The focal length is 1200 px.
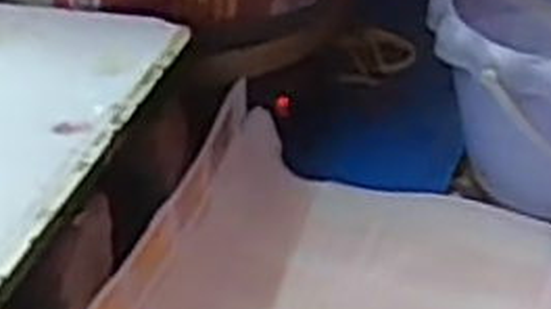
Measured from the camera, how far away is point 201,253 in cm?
58.5

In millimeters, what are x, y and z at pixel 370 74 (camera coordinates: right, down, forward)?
(66, -56, 839)

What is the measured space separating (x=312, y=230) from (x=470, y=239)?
0.291ft

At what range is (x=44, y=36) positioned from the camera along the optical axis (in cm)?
58.5

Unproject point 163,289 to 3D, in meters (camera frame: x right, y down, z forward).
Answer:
(-0.051, 0.062, 0.561)

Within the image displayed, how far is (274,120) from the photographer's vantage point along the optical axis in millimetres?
705

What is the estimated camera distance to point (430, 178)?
764 millimetres

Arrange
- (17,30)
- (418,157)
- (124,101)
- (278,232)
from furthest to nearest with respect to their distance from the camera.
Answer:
(418,157)
(278,232)
(17,30)
(124,101)

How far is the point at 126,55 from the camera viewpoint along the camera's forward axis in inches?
22.37

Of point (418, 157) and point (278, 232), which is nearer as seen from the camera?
point (278, 232)

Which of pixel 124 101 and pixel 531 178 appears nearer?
pixel 124 101

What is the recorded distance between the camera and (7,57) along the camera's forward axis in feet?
1.852

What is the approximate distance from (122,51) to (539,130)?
0.725 feet

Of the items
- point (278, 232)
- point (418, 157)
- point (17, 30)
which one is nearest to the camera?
point (17, 30)

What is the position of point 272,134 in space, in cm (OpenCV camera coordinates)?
(-0.2, -1.1, 69.5)

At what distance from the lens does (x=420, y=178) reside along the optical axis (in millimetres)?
766

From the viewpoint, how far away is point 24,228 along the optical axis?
46.0 centimetres

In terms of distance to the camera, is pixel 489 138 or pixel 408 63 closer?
pixel 489 138

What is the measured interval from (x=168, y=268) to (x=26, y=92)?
10.2 centimetres

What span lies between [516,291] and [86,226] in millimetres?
252

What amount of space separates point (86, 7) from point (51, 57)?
0.046 meters

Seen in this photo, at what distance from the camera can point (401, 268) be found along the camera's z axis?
25.63 inches

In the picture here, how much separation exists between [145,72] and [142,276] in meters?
0.092
